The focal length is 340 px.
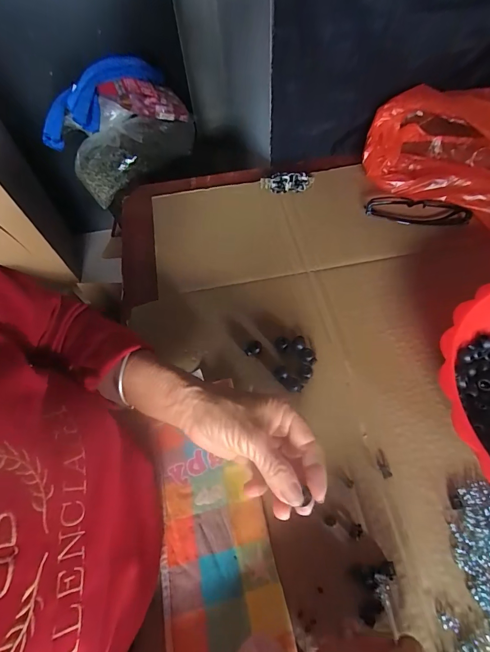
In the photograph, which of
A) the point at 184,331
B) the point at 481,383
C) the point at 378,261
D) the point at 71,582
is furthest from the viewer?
the point at 378,261

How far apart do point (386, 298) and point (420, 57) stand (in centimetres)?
31.7

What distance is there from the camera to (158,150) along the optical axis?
2.661ft

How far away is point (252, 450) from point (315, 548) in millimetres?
113

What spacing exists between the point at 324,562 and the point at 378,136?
1.742 ft

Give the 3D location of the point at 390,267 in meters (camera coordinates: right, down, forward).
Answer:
(0.187, -0.075, 0.436)

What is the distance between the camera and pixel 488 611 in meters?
0.26

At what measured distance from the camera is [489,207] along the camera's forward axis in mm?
439

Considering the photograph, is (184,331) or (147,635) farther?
(184,331)

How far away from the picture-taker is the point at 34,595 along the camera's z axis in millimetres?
174

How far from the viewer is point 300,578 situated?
279 mm

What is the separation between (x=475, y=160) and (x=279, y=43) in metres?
0.31

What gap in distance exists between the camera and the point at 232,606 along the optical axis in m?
0.27

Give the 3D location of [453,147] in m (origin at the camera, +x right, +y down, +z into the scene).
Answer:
(0.299, -0.256, 0.487)

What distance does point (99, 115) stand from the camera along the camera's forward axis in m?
0.80

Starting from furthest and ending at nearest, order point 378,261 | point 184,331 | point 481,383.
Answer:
point 378,261 → point 184,331 → point 481,383

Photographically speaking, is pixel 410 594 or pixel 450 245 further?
pixel 450 245

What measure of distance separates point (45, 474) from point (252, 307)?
27.2 cm

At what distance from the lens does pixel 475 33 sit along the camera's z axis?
0.41 m

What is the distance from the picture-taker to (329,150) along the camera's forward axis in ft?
1.83

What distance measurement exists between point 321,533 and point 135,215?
0.49 meters

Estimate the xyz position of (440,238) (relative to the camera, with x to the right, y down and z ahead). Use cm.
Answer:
(25.6, -11.5, 44.5)
